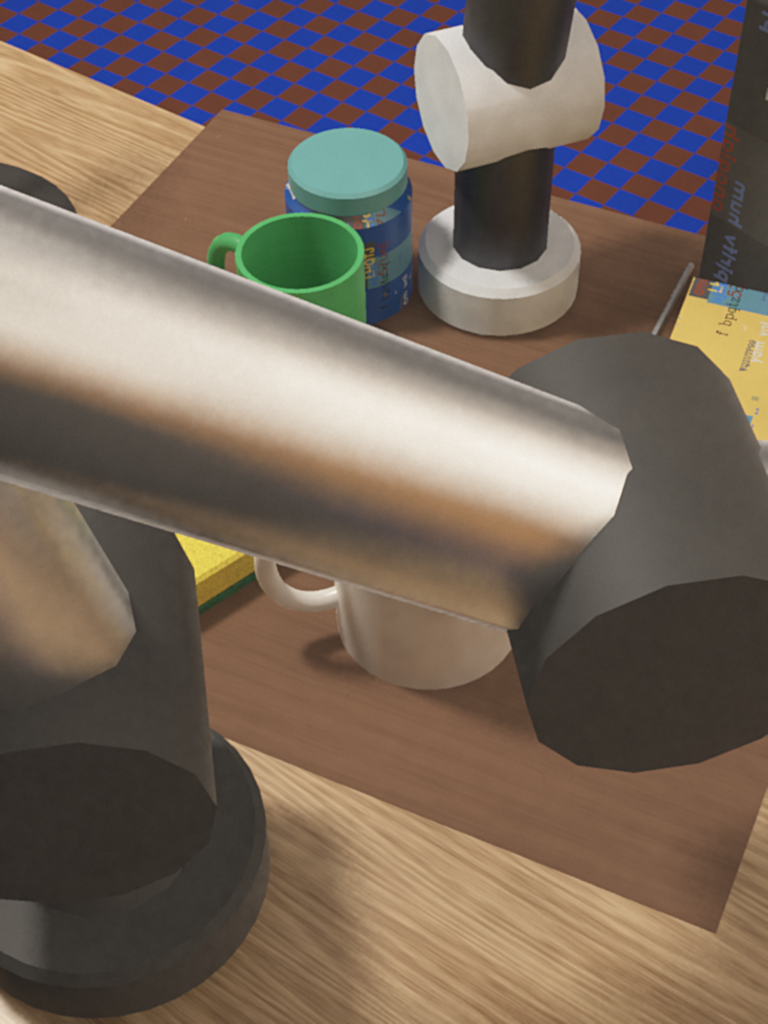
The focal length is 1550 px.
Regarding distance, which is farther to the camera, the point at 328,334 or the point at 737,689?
the point at 737,689

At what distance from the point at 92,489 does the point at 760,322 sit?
0.472 metres

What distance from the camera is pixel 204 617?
755 mm

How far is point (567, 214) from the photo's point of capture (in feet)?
3.179

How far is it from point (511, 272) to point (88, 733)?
1.514 feet

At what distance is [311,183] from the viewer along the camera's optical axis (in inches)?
32.86

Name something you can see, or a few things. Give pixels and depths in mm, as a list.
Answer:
- jar [363,201]: 831 mm

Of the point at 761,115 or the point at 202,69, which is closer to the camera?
the point at 761,115

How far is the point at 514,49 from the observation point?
765 millimetres

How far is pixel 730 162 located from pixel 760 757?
0.316 meters

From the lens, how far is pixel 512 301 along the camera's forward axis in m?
0.868

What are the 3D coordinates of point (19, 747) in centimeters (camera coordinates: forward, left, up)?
(49.4, 11.7, -7.5)

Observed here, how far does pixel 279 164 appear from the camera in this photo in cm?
100.9

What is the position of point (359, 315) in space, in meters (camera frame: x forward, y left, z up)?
(0.804, 0.013, 0.102)

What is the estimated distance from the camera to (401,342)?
47.0cm

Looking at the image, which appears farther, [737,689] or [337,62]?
[337,62]

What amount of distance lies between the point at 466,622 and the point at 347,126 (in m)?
1.768

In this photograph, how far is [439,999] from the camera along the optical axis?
0.621m
